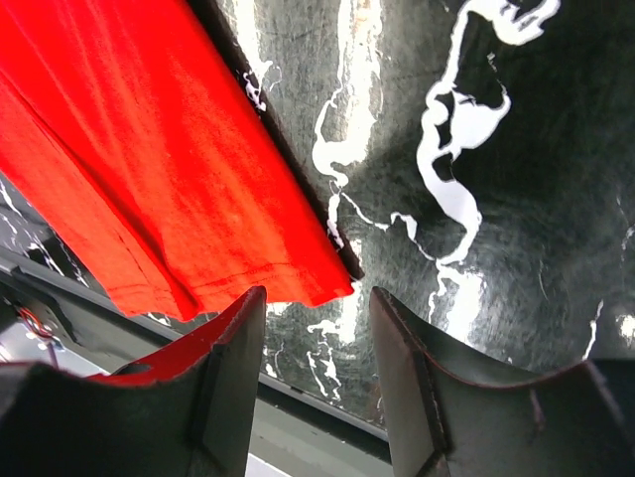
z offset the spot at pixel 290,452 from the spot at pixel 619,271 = 8 inches
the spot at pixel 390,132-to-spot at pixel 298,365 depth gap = 5 inches
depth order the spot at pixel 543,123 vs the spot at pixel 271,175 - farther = the spot at pixel 271,175
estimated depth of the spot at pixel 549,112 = 4 inches
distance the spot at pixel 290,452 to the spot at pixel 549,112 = 13 inches
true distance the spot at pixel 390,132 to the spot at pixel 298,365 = 7 inches
